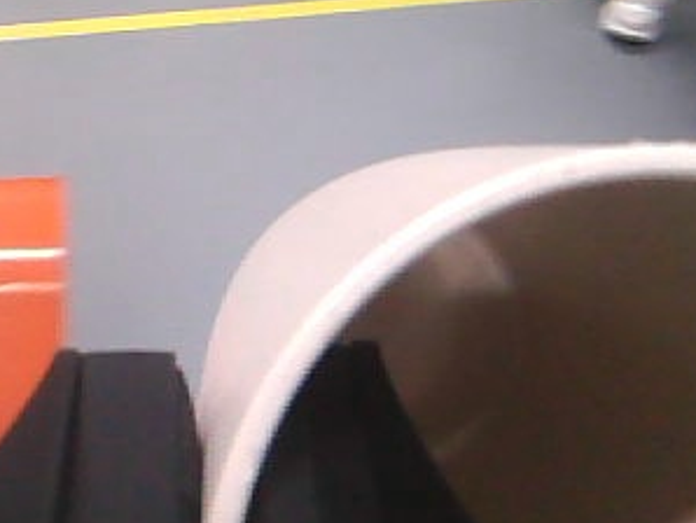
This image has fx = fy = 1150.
Query: Who's farther from the camera here, the spot at pixel (349, 433) or the spot at pixel (297, 89)?
Result: the spot at pixel (297, 89)
Query: Where along the depth axis is the spot at pixel (568, 164), counting from the camera? (in meters)
Result: about 0.103 metres
Query: From the camera, how far is the spot at pixel (297, 15)? (in meters)
Result: about 2.419 metres
Query: is the spot at pixel (117, 66) behind the spot at pixel (629, 435) depth-wise
Write 1 for yes and 0 for no.
Result: 1
Query: What is the depth value of the spot at pixel (610, 199)? (in meters)
Result: about 0.144 metres
